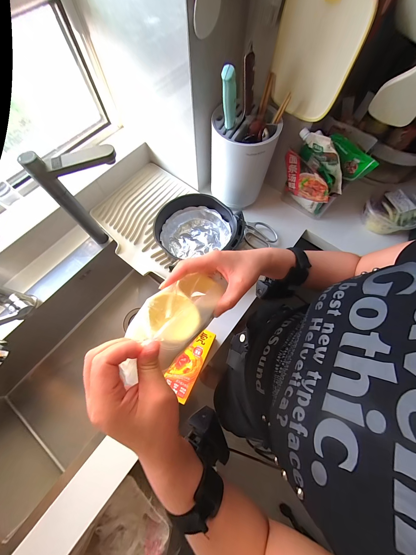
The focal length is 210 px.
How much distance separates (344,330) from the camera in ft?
0.66

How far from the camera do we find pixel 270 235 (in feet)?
2.19

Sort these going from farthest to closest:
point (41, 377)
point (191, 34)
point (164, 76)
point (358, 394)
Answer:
point (41, 377), point (164, 76), point (191, 34), point (358, 394)

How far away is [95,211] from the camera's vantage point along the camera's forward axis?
68.6 cm

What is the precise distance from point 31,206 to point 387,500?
83.4 cm

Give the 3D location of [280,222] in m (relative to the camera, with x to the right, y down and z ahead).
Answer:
(0.244, -0.184, 0.685)

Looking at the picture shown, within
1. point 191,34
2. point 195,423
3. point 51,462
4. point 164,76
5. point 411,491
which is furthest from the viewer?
point 51,462

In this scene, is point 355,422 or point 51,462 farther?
point 51,462

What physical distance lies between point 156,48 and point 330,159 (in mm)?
463

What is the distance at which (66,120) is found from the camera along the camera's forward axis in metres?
0.71

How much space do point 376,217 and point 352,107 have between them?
0.39 metres

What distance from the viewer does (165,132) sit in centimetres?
63.0

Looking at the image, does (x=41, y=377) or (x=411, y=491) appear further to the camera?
(x=41, y=377)

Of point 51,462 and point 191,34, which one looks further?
point 51,462

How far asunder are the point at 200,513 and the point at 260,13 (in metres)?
0.78

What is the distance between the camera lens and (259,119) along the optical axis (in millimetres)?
500

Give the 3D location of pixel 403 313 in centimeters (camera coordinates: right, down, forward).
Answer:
(16.4, 3.0, 17.3)

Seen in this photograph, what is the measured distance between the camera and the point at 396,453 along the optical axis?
0.13 meters

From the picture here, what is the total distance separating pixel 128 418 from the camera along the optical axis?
6.59 inches

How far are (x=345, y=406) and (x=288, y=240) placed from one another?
0.60m

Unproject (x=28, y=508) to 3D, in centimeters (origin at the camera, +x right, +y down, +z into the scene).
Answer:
(-42.8, 55.1, 49.0)

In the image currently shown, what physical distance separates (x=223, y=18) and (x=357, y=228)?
0.66 m

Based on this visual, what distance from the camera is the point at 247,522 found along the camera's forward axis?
22.5cm
